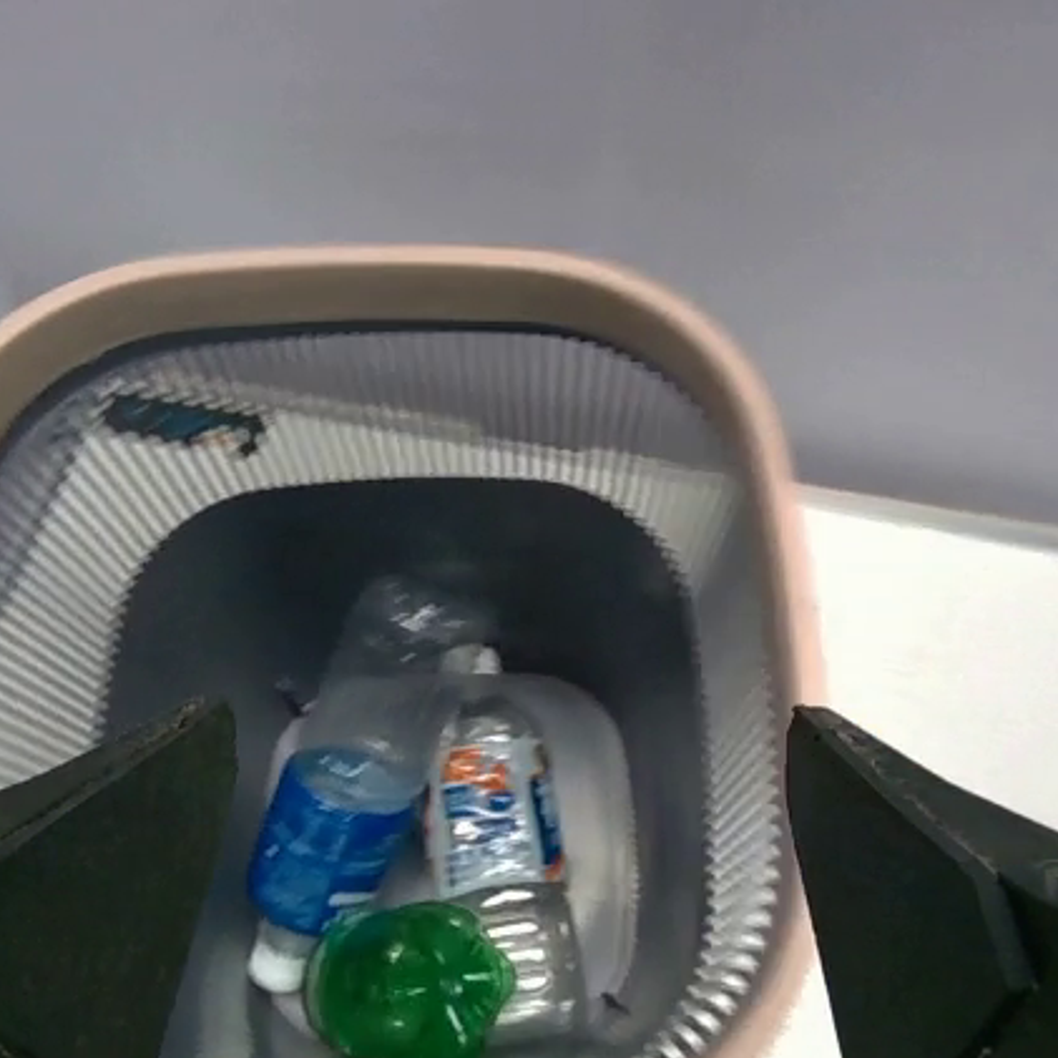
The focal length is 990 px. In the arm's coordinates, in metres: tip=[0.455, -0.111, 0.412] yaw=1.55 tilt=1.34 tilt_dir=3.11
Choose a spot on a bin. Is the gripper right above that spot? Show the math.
Bin: at (775, 581)
Spot straight below the gripper: (507, 986)
Gap right in the picture ≈ 0.071 m
Gap up in the picture ≈ 0.076 m
Picture right, in the arm's axes = (cos(yaw), sin(yaw)) = (cos(1.55), sin(1.55)) = (0.021, 1.000)
Picture up, in the arm's axes = (-sin(yaw), cos(yaw)) = (-1.000, 0.021)
Move = gap right × picture right + gap up × picture up = 0.071 × (0.021, 1.000) + 0.076 × (-1.000, 0.021) = (-0.075, 0.073) m
New position = tip + move = (0.455, -0.111) + (-0.075, 0.073) = (0.380, -0.038) m
Length of the move = √((-0.075)² + 0.073²) = 0.105 m
Lined up (within 0.02 m)? 0.105 ≥ 0.02, so no
